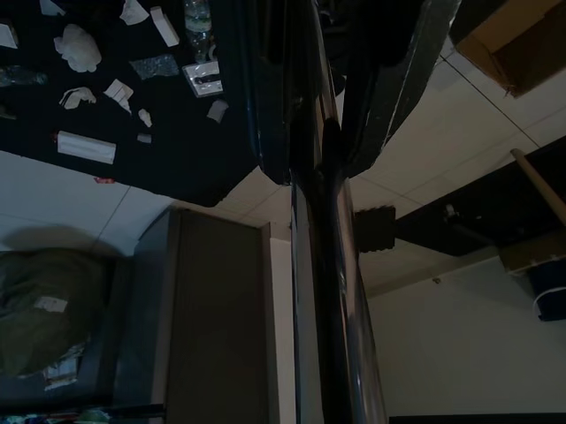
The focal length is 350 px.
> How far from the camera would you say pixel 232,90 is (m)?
0.070 m, roughly.
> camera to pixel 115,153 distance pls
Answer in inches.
Looks like 49.0 in.
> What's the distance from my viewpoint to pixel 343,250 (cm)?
It's 8.2 cm away.
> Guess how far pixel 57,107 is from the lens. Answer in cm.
Roughly 104.6 cm from the viewpoint.
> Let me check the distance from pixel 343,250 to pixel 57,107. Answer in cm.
That's roughly 123.1 cm.
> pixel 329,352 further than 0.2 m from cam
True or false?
false
